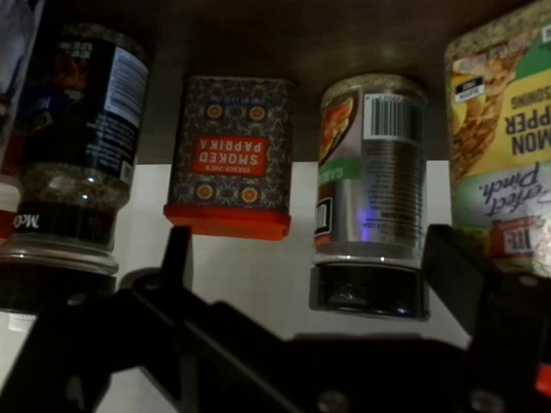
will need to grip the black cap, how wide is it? 0.9 inches
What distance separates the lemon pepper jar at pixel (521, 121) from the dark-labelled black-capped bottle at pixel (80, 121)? 6.8 inches
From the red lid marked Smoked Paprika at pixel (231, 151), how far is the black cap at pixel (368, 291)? 3.7 inches
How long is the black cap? 2.1 inches
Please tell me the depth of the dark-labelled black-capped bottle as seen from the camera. 7.3 inches
